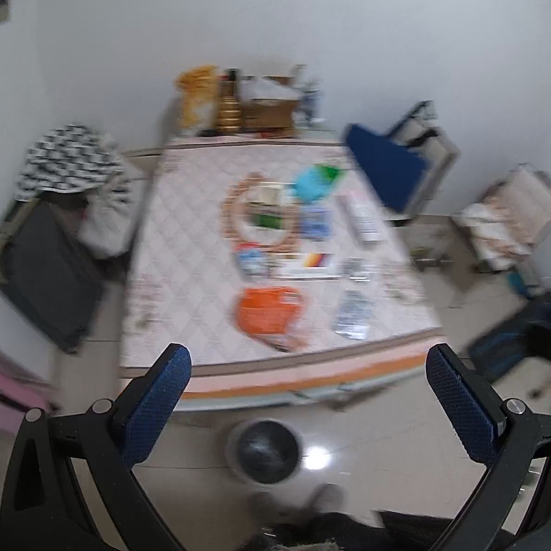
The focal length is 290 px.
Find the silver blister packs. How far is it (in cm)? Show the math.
Location: (353, 313)
Edge pixels: (337, 309), (370, 320)
Span in the image = √((370 - 337)² + (320 - 309)²) = 35 px
True span ≈ 7.5 cm
Distance from the camera = focal length · true span / span in the image = 290 · 7.5 / 35 = 62.1 cm
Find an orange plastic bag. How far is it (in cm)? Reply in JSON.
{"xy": [268, 316], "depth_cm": 50.4}
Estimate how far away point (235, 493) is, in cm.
80.6
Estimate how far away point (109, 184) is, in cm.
94.8
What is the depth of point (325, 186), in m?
0.813
